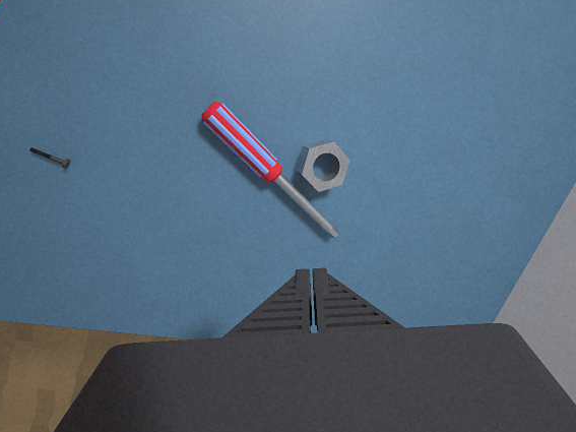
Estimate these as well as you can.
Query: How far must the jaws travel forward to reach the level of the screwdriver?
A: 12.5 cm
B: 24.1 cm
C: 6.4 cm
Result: A
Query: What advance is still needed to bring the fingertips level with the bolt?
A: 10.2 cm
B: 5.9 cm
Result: A
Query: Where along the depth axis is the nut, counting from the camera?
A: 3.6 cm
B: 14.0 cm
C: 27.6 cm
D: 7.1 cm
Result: C
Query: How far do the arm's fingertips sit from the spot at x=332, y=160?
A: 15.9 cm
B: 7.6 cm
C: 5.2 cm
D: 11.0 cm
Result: A
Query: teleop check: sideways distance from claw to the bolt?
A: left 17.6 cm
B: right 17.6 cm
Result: A
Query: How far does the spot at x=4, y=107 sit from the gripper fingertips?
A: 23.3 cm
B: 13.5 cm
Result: A
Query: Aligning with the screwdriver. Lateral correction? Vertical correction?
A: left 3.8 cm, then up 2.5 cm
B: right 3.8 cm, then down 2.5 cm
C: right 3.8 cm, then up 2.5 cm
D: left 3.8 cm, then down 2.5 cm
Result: A
